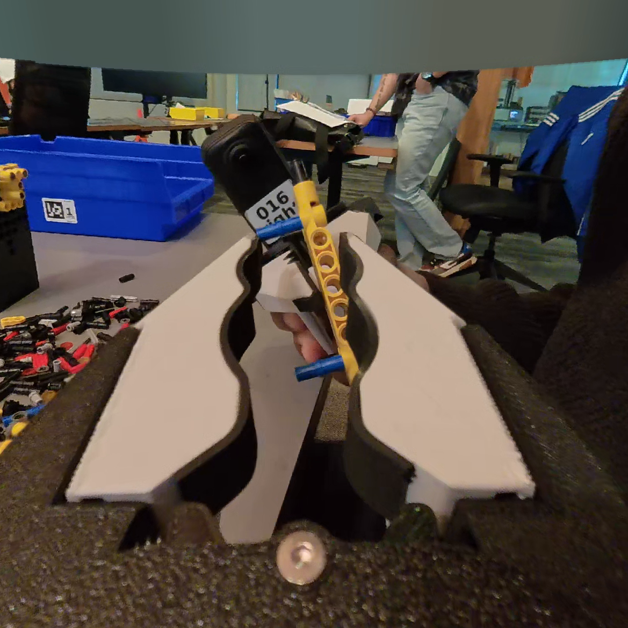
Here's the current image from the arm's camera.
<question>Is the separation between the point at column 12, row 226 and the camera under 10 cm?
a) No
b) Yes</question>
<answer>a</answer>
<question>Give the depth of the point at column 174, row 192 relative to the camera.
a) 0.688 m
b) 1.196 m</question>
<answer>a</answer>
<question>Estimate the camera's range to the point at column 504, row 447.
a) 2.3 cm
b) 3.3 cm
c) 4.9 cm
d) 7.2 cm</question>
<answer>d</answer>
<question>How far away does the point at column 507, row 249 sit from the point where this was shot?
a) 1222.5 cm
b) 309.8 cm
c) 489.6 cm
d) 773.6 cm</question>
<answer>b</answer>
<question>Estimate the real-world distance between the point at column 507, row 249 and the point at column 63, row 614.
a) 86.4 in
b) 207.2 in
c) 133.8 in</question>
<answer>c</answer>
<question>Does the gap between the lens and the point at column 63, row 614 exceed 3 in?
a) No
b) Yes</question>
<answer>a</answer>
